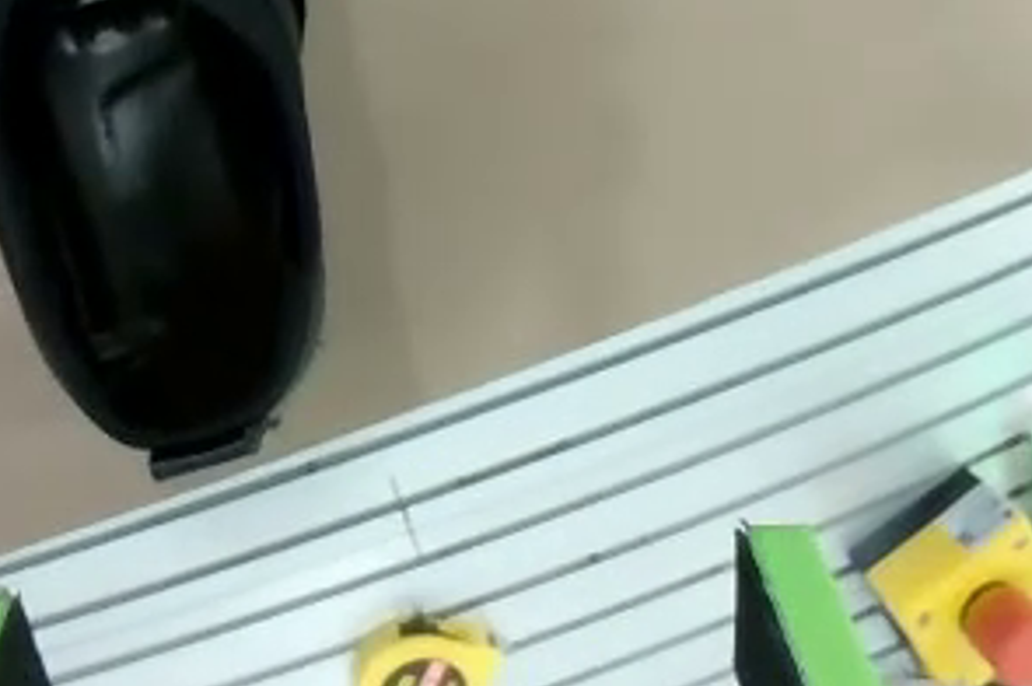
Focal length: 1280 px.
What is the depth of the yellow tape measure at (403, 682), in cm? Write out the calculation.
Physical size ≈ 5.8 cm
Endpoints: (355, 682), (488, 682)
Apparent size = 488 - 355 = 133 px
Depth = focal length * physical size / apparent size = 1280 * 5.8 / 133 = 55.8 cm
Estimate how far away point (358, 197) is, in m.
0.350
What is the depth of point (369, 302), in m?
0.360
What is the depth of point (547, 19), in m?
0.343
